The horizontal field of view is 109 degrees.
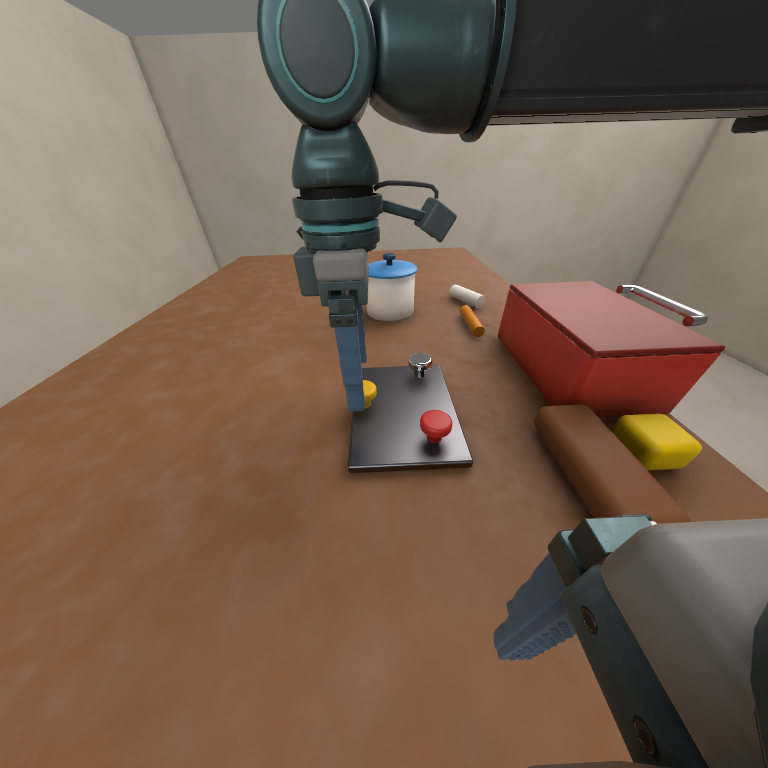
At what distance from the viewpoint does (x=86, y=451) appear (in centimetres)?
31.7

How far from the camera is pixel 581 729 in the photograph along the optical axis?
0.492 ft

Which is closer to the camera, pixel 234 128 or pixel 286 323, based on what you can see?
pixel 286 323

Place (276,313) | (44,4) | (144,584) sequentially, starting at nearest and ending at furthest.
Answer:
(144,584) → (276,313) → (44,4)

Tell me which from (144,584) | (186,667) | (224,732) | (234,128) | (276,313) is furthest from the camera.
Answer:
(234,128)

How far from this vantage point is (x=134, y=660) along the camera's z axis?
17.7 cm

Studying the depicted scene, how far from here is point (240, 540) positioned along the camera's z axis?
0.766 feet

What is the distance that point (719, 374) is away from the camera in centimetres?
167.5

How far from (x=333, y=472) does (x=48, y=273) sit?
1.649m

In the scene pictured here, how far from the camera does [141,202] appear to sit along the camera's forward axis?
156.6 cm

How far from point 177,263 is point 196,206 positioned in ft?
1.797

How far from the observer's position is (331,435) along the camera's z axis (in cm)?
32.5

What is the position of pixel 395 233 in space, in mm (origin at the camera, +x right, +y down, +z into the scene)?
(93, -1211, 2175)

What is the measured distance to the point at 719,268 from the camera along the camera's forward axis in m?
1.860

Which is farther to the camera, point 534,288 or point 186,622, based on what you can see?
point 534,288

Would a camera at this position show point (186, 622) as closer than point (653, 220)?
Yes

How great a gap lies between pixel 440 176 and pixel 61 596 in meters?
2.506

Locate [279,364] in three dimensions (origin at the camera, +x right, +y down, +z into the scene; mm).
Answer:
(-175, -33, 451)

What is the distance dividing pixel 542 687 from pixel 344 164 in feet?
1.140

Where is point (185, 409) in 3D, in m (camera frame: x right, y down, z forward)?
(-0.271, 0.035, 0.370)

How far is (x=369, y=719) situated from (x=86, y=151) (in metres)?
2.207

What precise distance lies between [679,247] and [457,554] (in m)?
3.157

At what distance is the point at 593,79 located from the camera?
0.544 ft
